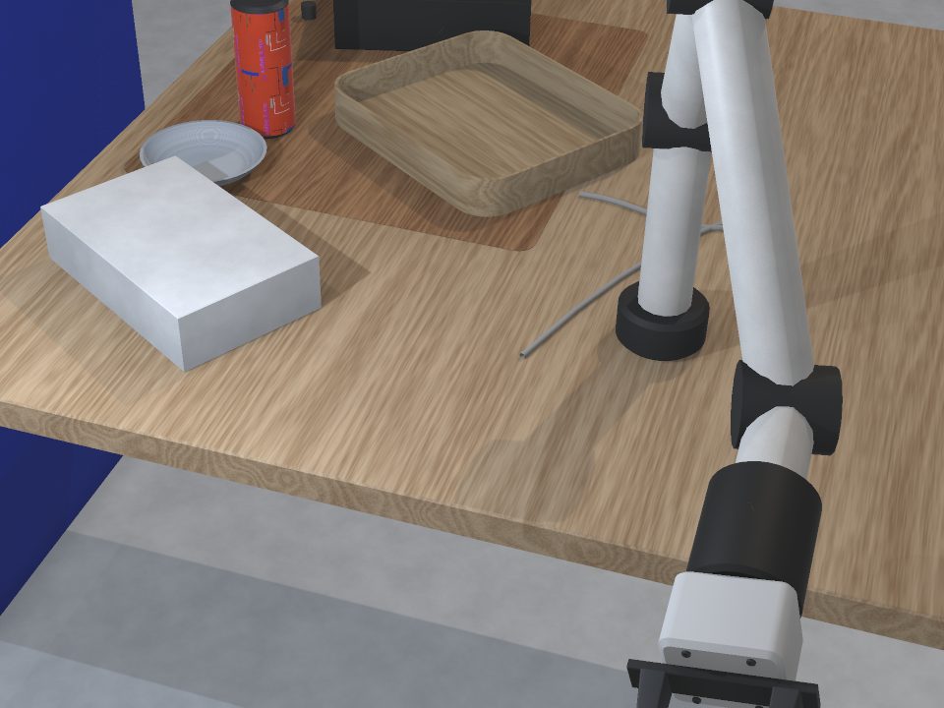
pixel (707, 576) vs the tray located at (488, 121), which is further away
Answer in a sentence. Seen from the camera, of pixel (707, 576) and the tray located at (488, 121) the further one is the tray located at (488, 121).
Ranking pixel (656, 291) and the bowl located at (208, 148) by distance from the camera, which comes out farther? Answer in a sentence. Checking pixel (656, 291) against the bowl located at (208, 148), the farther from the camera turns out to be the bowl located at (208, 148).
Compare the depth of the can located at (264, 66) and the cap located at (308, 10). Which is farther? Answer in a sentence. For the can located at (264, 66) versus the cap located at (308, 10), the deeper object is the cap.
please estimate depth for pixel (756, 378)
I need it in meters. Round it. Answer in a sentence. Pixel (756, 378) sits 0.90 m from the camera.
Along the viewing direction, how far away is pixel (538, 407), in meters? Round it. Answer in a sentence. Pixel (538, 407) has a depth from the camera of 1.12 m.
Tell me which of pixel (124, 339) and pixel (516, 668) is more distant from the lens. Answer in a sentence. Between pixel (516, 668) and pixel (124, 339), the one that lies farther from the camera is pixel (516, 668).
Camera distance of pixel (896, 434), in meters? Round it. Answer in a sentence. The z-distance from the camera to pixel (896, 434) is 1.10 m.
